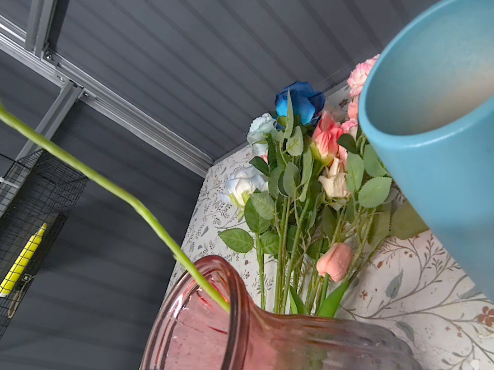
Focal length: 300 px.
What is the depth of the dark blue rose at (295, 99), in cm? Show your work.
True size ≈ 6.1 cm
Opposite edges: (278, 93), (322, 110)
Apparent size = √((322 − 278)² + (110 − 93)²) = 47 px
Distance from the camera = focal length × true size / apparent size = 300 × 6.1 / 47 = 38.9 cm
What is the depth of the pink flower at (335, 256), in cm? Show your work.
True size ≈ 3.9 cm
Opposite edges: (328, 275), (342, 242)
Apparent size = √((342 − 328)² + (275 − 242)²) = 36 px
Distance from the camera = focal length × true size / apparent size = 300 × 3.9 / 36 = 32.5 cm
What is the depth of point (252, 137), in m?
0.48
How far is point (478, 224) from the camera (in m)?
0.14
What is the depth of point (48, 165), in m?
0.69
